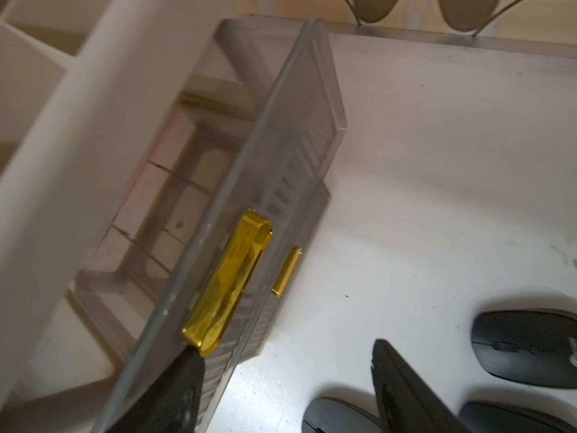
<question>What's the left-right, up-down, front-back correction to get the jaws on the dark grey mouse located at <334, 421>? Roughly is fine. Answer in a sentence.</question>
<answer>The hand-frame displacement from the fingertips to the dark grey mouse located at <334, 421> is 49 mm right, 187 mm down and 71 mm forward.</answer>
<question>After going 140 mm forward, am I still short of the black mouse located at <533, 346>?</question>
<answer>No.</answer>
<question>How should I move, left or right, to get my gripper in line with the black mouse located at <533, 346>? Answer in a sentence.</question>
<answer>Aligning the TCP with the black mouse located at <533, 346> requires a shift to the right.</answer>
